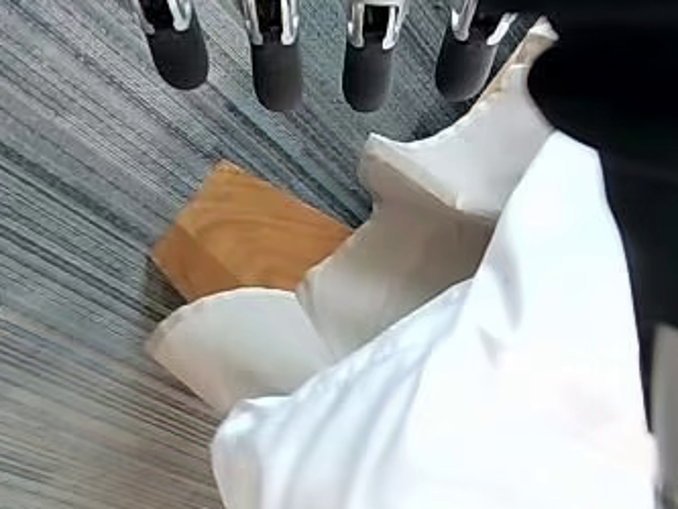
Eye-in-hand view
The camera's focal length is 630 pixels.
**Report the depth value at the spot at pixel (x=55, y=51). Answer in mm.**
It's about 541 mm away.

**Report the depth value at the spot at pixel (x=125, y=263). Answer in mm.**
It's about 635 mm away.

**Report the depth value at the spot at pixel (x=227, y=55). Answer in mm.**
It's about 607 mm away.

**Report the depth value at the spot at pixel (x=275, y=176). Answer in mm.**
It's about 675 mm away.

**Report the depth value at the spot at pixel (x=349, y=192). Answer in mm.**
It's about 735 mm away.

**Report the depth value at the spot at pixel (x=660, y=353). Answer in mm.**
It's about 81 mm away.

